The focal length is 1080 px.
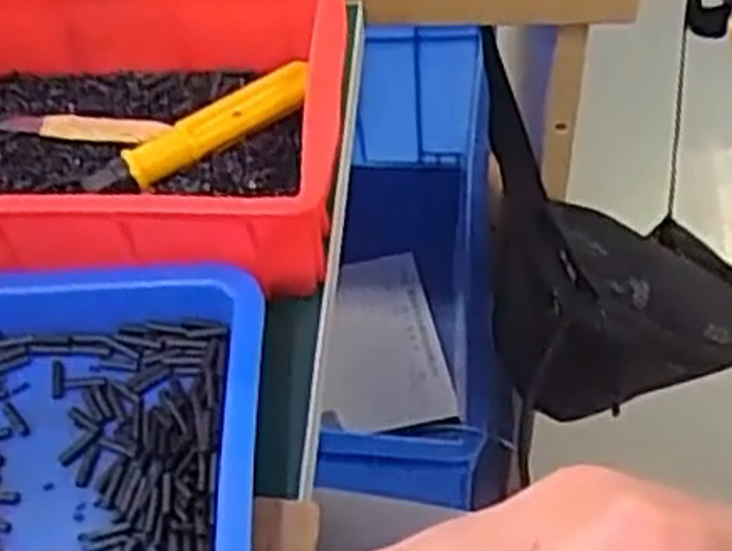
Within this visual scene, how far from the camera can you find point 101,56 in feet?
1.543

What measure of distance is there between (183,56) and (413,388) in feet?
2.344

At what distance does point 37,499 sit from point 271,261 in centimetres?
11.6

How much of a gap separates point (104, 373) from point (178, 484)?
0.199 ft

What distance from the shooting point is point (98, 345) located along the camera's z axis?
396 millimetres

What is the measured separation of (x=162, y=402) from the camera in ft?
1.244

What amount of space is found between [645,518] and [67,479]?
22.1cm

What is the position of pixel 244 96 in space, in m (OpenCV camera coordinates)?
(-0.050, -0.074, 0.442)

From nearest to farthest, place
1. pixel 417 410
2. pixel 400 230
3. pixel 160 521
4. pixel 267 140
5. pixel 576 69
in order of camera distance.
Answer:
pixel 160 521, pixel 267 140, pixel 576 69, pixel 417 410, pixel 400 230

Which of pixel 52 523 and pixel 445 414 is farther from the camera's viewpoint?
pixel 445 414

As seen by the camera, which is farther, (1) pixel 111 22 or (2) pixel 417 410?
(2) pixel 417 410

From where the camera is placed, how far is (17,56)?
0.470m

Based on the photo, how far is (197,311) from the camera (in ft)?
1.291

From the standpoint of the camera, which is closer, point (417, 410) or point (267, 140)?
point (267, 140)

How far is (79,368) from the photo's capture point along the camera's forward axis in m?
0.391

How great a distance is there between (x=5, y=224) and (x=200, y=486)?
119mm

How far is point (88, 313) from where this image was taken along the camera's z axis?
1.299ft

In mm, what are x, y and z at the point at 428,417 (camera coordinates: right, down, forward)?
(65, 148, 1127)

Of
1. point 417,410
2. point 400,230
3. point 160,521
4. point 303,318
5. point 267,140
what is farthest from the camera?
point 400,230

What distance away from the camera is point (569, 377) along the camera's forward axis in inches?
26.91

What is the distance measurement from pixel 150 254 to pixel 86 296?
1.15 inches

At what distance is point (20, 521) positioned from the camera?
354mm

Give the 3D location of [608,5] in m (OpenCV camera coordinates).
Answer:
(0.114, -0.127, 0.518)
